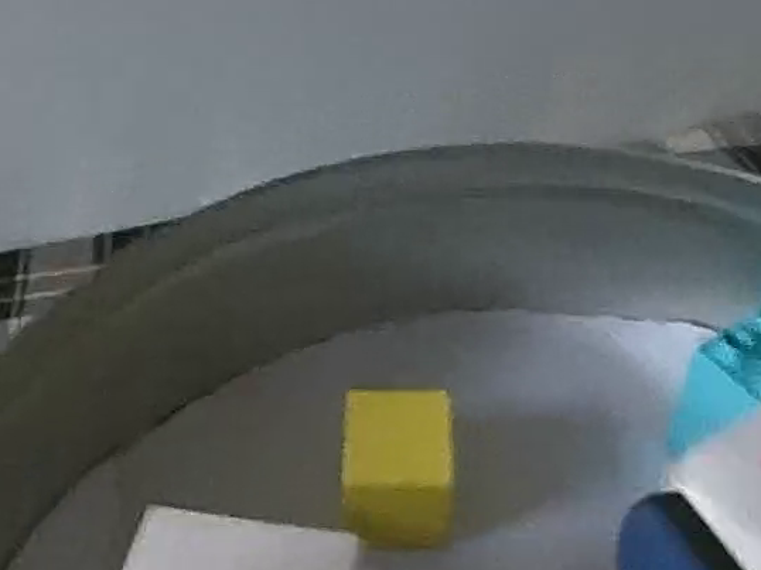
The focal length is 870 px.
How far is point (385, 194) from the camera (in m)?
0.236
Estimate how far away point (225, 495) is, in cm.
21.7
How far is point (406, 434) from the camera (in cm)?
19.5
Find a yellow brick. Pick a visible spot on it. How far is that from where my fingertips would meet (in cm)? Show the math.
Where the fingertips would meet: at (254, 483), depth ≈ 13.1 cm
Yellow brick: at (395, 433), depth ≈ 19.6 cm
Forward = object depth - fingertip depth = 19.6 - 13.1 = 6.5 cm
Right of the fingertips ≈ 3.2 cm
Down from the fingertips ≈ 0.6 cm
Distance = √(forward² + right² + down²) = √(6.5² + 3.2² + 0.6²) = 7.3 cm
